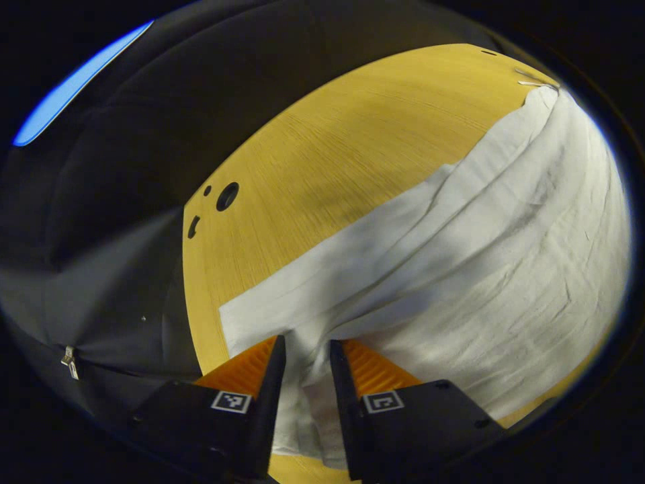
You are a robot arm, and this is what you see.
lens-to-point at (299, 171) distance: 261 millimeters
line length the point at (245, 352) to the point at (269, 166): 288 millimeters
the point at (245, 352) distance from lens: 114 millimeters
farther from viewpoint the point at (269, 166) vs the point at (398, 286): the point at (269, 166)
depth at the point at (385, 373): 88 millimeters
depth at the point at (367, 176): 202 millimeters
